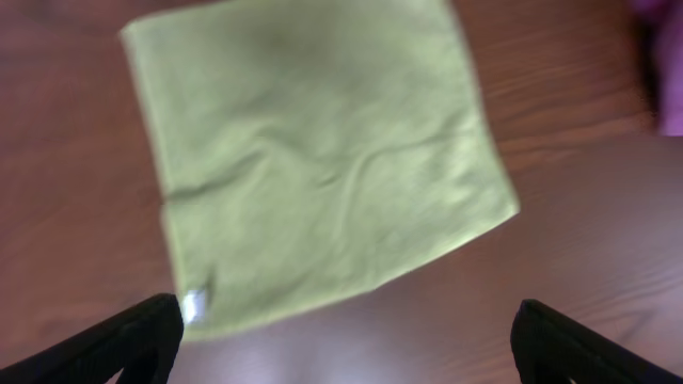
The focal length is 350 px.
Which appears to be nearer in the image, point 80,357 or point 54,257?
point 80,357

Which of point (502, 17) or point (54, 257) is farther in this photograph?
point (502, 17)

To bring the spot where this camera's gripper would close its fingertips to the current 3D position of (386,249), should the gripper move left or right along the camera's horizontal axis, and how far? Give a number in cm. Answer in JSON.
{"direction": "right", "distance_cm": 4.0}

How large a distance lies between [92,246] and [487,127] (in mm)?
365

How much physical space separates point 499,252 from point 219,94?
29.7 centimetres

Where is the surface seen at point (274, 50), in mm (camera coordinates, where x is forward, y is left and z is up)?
(307, 61, 126)

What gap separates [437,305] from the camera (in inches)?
12.67

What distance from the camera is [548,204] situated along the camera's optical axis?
1.122 feet

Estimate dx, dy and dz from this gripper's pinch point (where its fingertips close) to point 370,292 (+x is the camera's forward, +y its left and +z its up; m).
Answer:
(0.217, -0.025, -0.057)

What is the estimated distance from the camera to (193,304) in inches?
11.42

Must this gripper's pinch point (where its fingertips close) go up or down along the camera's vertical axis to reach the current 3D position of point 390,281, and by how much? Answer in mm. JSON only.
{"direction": "down", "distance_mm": 47}

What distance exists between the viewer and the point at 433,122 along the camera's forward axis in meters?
0.326

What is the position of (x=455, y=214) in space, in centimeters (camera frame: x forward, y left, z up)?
(32.6, -10.4, -2.1)

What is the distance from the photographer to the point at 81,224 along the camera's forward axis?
0.279m

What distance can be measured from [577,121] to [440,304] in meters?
0.233

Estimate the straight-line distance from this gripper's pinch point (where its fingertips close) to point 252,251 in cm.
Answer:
21.8

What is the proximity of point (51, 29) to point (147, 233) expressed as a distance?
0.184 metres

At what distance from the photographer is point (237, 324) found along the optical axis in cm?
29.5

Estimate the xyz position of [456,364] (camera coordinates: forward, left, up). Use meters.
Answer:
(0.323, -0.105, -0.161)

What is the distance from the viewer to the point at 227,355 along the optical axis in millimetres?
293

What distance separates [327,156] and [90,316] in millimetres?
235

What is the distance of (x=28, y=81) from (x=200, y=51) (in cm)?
13.6

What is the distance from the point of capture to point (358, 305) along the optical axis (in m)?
0.311

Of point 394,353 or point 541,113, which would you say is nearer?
point 394,353

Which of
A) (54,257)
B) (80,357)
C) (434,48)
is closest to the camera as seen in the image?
(80,357)

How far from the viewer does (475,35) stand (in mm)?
336

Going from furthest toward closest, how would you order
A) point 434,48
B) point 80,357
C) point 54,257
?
point 434,48 → point 54,257 → point 80,357
